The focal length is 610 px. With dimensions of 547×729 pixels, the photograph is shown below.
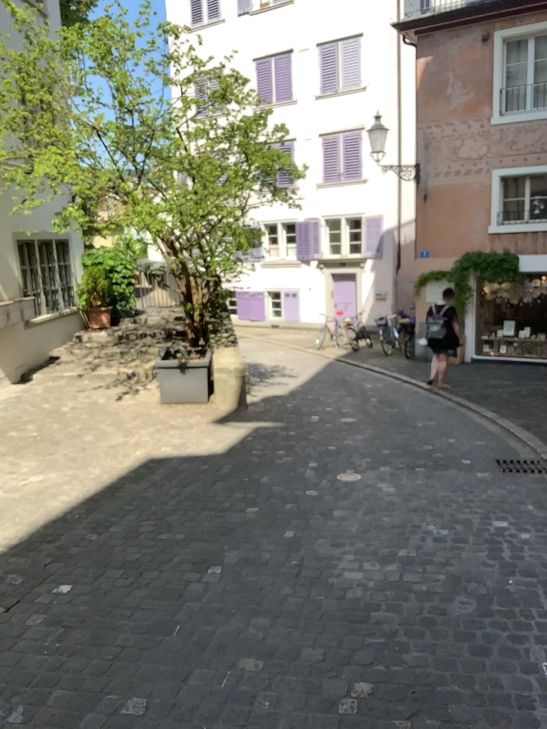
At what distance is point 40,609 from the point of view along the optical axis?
9.75ft

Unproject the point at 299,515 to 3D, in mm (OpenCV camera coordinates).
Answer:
(162, 1011, 4059)

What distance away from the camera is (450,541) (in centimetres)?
355

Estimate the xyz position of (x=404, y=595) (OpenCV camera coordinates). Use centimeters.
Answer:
(62, 112, 294)

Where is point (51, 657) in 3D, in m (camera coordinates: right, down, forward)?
(-0.93, 1.23, 2.56)

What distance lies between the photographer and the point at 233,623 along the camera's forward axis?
2.76 m

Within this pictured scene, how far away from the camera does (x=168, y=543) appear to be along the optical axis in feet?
12.0

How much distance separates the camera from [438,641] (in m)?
2.55

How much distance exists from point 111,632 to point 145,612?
200mm

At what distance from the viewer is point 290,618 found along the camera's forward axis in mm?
2787

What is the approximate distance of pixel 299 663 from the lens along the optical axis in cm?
244

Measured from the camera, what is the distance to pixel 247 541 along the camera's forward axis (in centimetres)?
367

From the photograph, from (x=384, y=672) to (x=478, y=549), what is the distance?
4.25 ft

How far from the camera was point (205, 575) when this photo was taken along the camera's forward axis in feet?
10.6

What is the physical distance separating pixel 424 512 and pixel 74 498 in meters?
2.53
